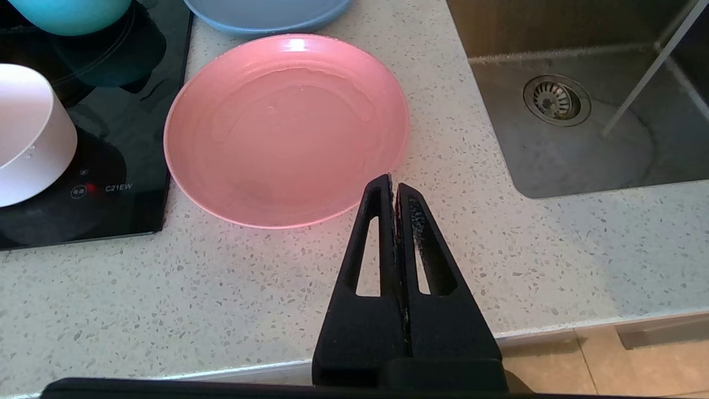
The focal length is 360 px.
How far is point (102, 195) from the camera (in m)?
0.299
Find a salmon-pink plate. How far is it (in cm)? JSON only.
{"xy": [284, 128], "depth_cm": 33.5}
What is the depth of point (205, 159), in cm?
30.7
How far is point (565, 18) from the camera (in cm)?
63.8
